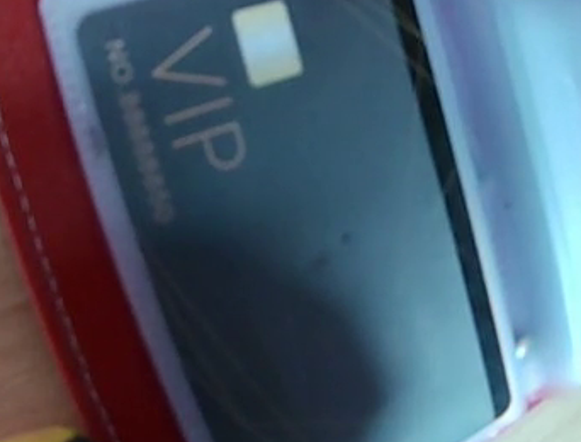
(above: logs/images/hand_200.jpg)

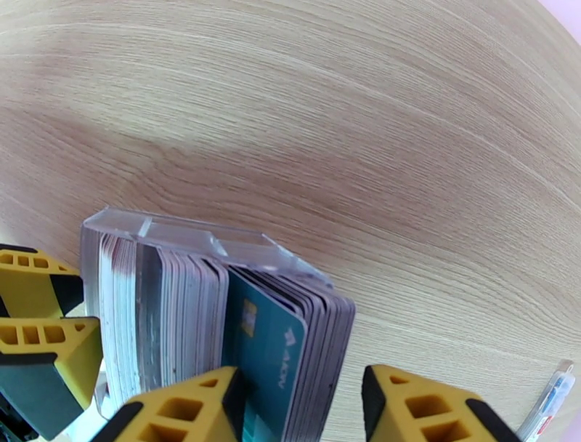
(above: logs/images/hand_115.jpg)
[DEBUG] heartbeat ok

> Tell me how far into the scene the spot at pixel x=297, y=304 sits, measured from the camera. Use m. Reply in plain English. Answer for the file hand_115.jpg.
That's 0.076 meters.
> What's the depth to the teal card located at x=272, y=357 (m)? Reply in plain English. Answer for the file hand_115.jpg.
Roughly 0.079 meters from the viewpoint.
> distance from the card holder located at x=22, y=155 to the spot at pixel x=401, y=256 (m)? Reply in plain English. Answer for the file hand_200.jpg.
About 0.058 meters apart.
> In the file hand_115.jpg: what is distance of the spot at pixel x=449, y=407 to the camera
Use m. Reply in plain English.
Depth: 0.059 meters.
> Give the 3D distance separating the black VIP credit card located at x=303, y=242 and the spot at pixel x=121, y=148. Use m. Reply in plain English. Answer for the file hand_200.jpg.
roughly 0.029 meters
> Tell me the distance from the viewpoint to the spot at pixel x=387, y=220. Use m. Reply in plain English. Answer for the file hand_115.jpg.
The camera is 0.154 meters from the spot at pixel x=387, y=220.
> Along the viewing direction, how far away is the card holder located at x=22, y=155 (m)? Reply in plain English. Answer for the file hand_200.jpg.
I'd say 0.089 meters.
